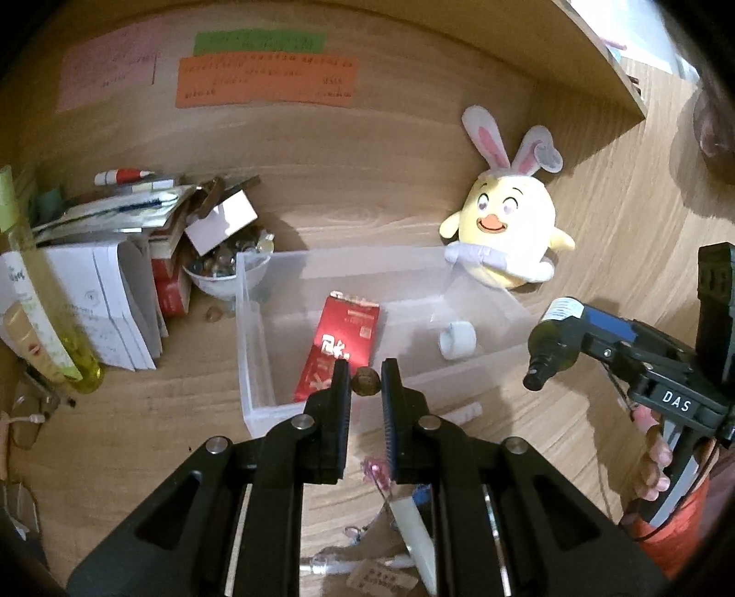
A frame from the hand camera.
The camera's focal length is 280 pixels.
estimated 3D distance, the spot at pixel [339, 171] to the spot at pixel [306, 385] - 10.3 inches
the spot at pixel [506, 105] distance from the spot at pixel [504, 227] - 8.7 inches
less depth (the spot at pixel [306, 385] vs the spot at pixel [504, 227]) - The spot at pixel [306, 385]
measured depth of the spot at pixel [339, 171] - 13.3 inches
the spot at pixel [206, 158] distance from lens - 10.1 inches
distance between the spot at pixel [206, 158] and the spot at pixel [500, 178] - 14.9 inches
